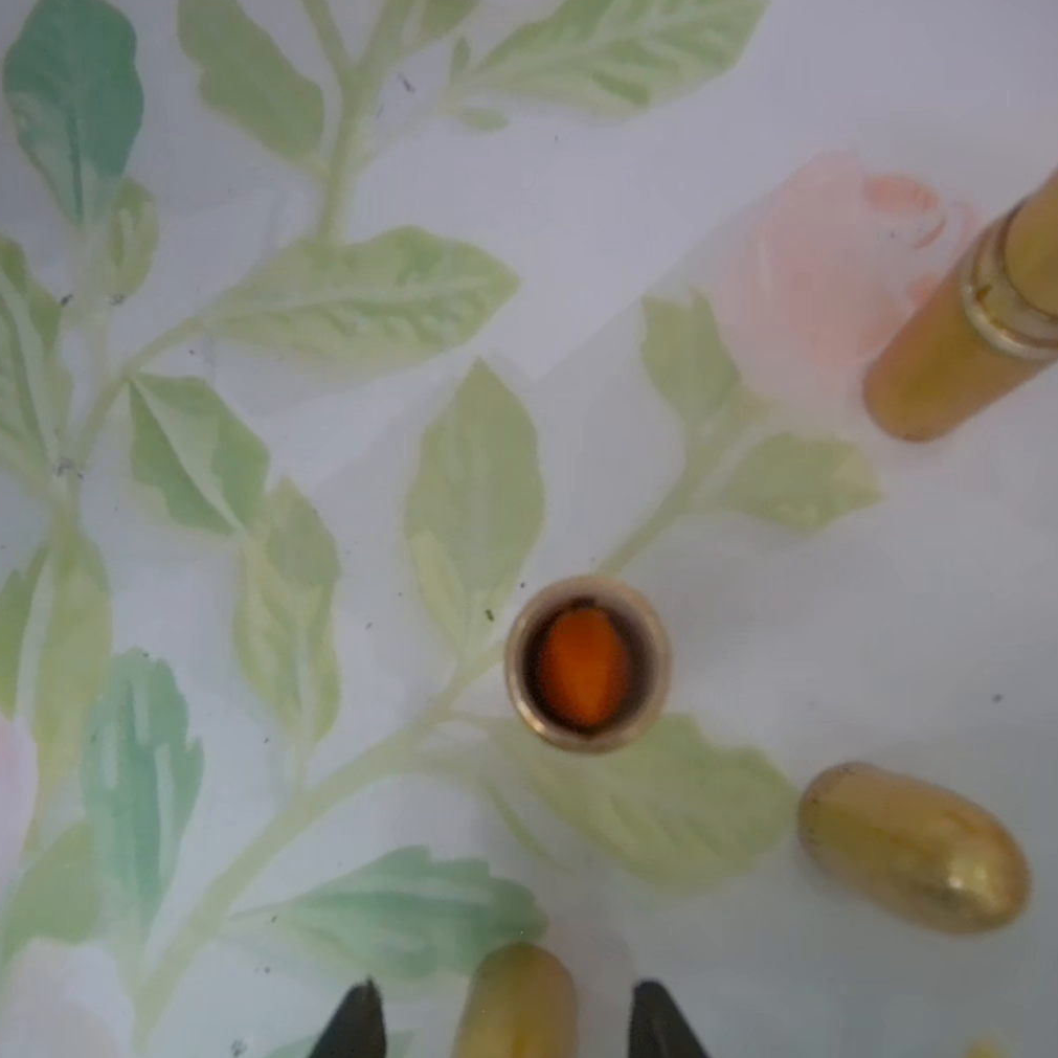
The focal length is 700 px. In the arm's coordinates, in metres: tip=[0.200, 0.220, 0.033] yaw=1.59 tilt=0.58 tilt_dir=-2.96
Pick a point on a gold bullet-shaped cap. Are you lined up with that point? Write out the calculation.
Gold bullet-shaped cap: pixel (512, 1055)
Where the gripper would land: (512, 991)
Error right in the picture ≈ 0.001 m
Error up in the picture ≈ -0.005 m
Picture right, in the arm's axes = (cos(yaw), sin(yaw)) = (cos(1.59), sin(1.59)) = (-0.019, 1.000)
Picture up, in the arm's axes = (-sin(yaw), cos(yaw)) = (-1.000, -0.019)
Move = error right * picture right + error up * picture up = 0.001 * (-0.019, 1.000) + (-0.005) * (-1.000, -0.019) = (0.005, 0.001) m
New position = tip + move = (0.200, 0.220) + (0.005, 0.001) = (0.205, 0.221) m
Length of the move = sqrt(0.005^2 + 0.001^2) = 0.005 m
Lined up (within 0.02 m)? 0.005 < 0.02, so yes
